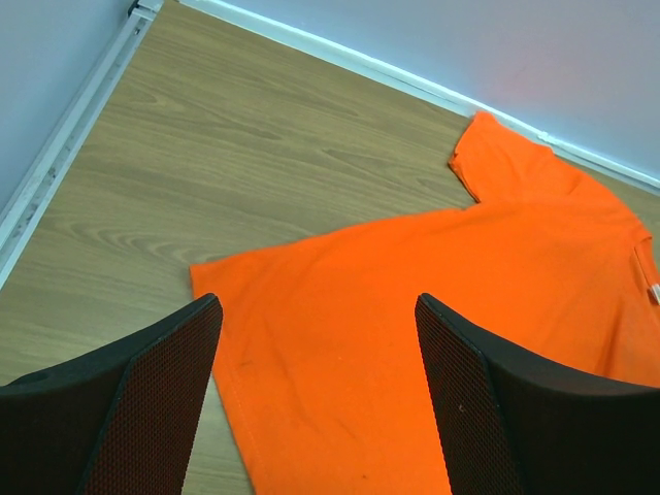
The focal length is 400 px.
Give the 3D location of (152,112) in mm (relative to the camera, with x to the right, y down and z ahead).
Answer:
(-188, -146, 416)

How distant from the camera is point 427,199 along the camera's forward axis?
491 mm

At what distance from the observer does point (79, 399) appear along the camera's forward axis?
0.221 ft

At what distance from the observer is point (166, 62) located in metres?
0.446

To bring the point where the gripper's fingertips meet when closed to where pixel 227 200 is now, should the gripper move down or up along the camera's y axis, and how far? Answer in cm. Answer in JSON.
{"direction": "up", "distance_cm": 6.9}

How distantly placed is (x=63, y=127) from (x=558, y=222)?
1.989 ft

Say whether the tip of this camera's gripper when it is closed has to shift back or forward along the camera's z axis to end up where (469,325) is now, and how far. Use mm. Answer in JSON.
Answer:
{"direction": "back", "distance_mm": 40}

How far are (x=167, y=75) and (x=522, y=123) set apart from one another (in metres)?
0.504

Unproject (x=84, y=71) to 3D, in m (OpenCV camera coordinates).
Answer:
(-0.273, -0.199, 0.438)

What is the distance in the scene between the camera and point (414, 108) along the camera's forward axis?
0.547m

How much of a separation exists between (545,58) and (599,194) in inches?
8.70

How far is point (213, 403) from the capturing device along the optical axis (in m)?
0.330

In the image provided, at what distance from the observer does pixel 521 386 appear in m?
0.068

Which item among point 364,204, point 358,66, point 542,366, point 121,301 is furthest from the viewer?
point 358,66

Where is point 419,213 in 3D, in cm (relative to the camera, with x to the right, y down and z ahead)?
(10.2, -4.6, 47.7)

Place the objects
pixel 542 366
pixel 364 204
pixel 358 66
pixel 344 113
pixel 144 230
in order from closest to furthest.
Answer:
pixel 542 366 → pixel 144 230 → pixel 364 204 → pixel 344 113 → pixel 358 66

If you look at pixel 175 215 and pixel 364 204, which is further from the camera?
pixel 364 204

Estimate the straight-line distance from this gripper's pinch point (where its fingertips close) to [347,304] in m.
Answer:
0.254

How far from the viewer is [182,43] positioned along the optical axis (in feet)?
1.519

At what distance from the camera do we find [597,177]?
625 millimetres

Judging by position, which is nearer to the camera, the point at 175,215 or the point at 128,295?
the point at 128,295

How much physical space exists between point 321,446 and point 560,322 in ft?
1.073

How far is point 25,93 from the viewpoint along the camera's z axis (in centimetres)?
35.7

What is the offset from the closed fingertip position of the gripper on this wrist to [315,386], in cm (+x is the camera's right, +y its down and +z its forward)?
(-1.0, 10.2, 21.1)

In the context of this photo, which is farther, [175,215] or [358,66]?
[358,66]

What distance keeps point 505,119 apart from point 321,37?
0.976 feet

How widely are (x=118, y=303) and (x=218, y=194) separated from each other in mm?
138
